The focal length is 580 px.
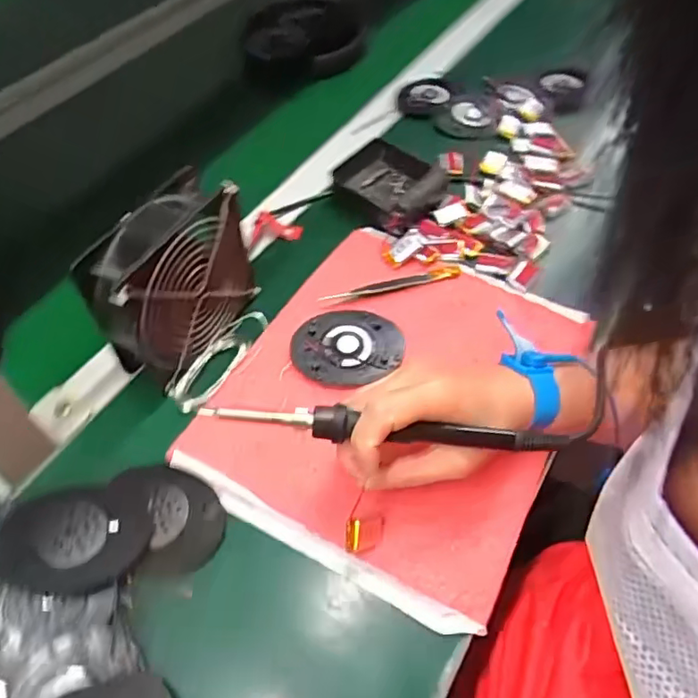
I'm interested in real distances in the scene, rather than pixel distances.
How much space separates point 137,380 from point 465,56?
580 millimetres

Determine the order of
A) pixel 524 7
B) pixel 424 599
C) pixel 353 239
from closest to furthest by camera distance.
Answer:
pixel 424 599 → pixel 353 239 → pixel 524 7

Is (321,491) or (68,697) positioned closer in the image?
(68,697)

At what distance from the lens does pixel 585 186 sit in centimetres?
59.3

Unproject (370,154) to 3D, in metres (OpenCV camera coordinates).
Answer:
(0.022, -0.194, 0.584)

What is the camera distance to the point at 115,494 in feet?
1.242

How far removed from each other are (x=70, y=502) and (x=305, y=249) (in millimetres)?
295

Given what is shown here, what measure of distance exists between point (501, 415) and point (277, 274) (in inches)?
9.97

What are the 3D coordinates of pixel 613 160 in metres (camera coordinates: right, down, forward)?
(0.271, -0.193, 0.596)

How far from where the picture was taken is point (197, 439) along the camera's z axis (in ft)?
1.335

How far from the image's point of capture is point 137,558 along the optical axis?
1.185ft

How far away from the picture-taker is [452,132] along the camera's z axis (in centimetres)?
67.0

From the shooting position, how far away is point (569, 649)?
0.340 metres

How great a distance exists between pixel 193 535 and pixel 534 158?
1.633 feet

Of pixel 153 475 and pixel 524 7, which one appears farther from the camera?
pixel 524 7

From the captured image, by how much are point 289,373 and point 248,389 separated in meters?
0.033

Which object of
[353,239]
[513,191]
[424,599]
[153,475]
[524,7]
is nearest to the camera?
[424,599]

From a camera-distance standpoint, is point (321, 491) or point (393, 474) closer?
point (393, 474)

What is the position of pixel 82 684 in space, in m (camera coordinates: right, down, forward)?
(-0.142, 0.179, 0.311)

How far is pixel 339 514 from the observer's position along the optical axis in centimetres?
38.6

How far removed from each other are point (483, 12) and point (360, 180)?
16.03 inches

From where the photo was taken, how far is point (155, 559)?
36.7 centimetres

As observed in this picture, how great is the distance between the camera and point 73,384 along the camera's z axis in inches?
17.53
